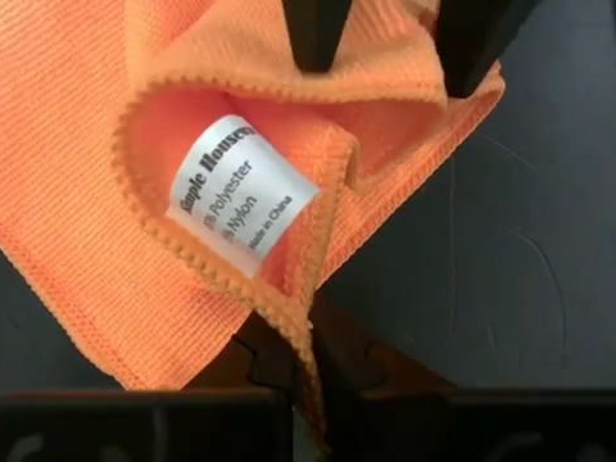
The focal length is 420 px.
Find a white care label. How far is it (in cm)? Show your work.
Position in the image: (241, 193)
Edges: (187, 153), (285, 228)
Apparent size = sqrt((285 - 187)^2 + (228 - 153)^2) = 123 px
Actual size ≈ 2.5 cm
Depth = focal length * actual size / apparent size = 420 * 2.5 / 123 = 8.5 cm
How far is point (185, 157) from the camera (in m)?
0.091
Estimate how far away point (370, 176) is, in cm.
11.1
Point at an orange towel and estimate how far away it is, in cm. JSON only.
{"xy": [44, 107], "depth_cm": 11.8}
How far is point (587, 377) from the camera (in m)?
0.151
